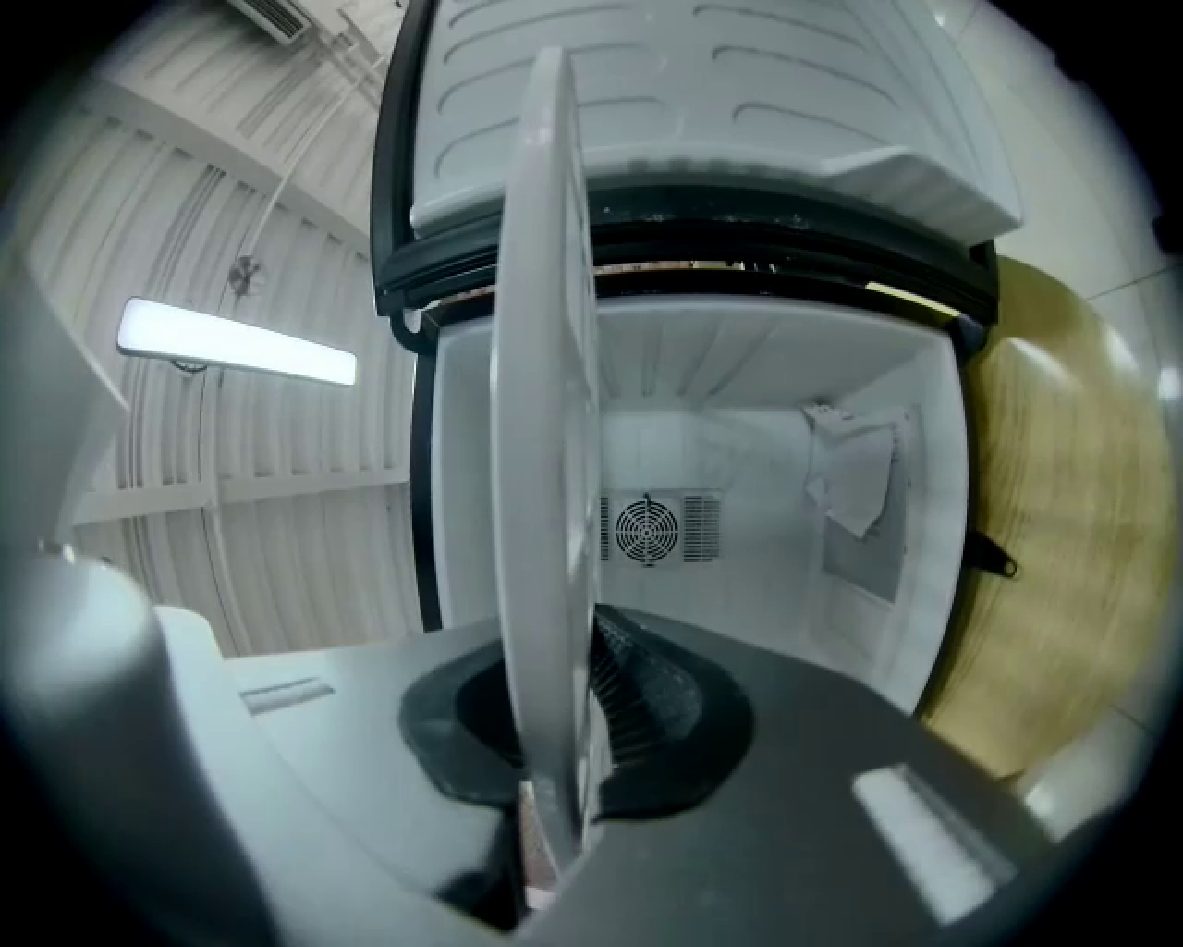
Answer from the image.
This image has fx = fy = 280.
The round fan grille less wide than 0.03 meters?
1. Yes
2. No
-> 2
